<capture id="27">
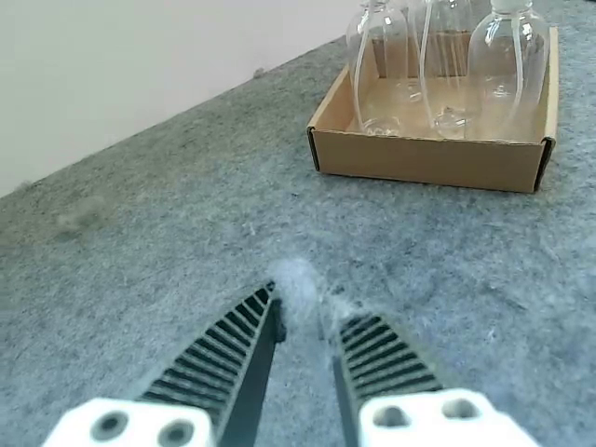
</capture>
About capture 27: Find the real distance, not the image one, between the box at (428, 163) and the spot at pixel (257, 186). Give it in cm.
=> 13.2
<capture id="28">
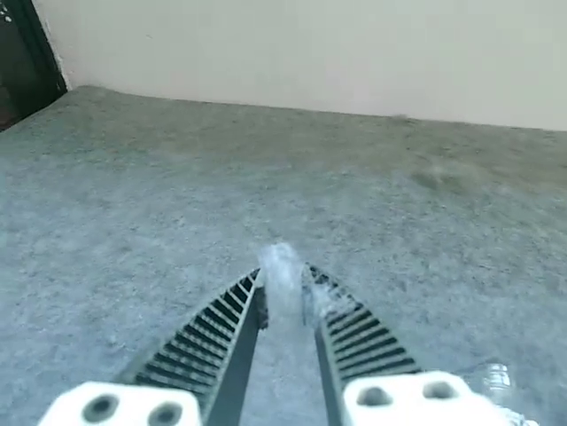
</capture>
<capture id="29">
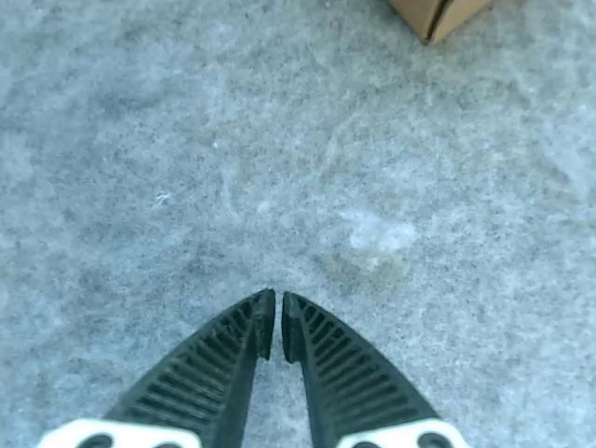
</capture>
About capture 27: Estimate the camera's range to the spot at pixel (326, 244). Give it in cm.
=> 27.5
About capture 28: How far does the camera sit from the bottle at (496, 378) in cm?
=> 22.0
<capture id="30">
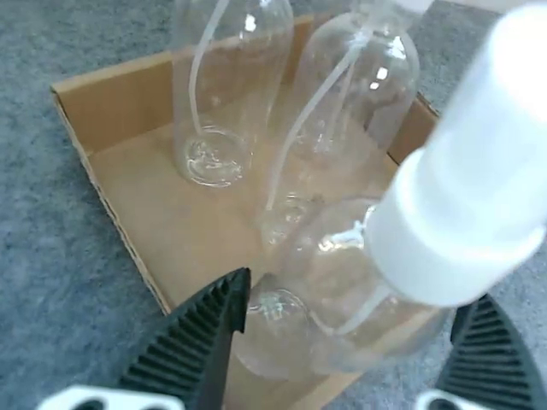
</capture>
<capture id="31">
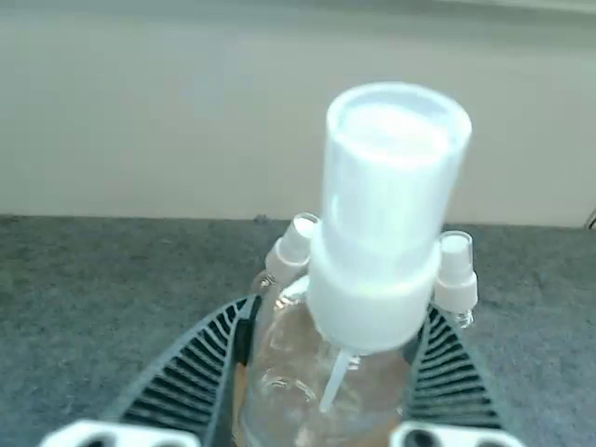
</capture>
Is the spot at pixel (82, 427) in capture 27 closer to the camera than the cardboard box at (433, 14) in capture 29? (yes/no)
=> yes
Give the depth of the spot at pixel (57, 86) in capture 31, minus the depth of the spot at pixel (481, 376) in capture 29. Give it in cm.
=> 25.4
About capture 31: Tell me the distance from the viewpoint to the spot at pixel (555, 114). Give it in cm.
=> 41.7
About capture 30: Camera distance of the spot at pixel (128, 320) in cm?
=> 15.8
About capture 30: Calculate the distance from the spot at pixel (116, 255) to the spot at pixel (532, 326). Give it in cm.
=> 20.4
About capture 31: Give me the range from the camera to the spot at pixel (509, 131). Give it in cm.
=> 42.9
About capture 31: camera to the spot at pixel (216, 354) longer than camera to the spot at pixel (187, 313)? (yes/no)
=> no
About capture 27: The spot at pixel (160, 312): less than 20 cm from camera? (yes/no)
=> no
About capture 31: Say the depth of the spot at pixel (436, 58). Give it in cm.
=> 38.3
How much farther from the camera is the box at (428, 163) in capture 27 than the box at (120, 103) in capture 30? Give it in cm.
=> 10.4
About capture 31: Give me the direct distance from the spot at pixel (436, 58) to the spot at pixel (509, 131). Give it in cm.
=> 11.5
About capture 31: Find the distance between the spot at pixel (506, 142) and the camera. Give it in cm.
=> 43.7
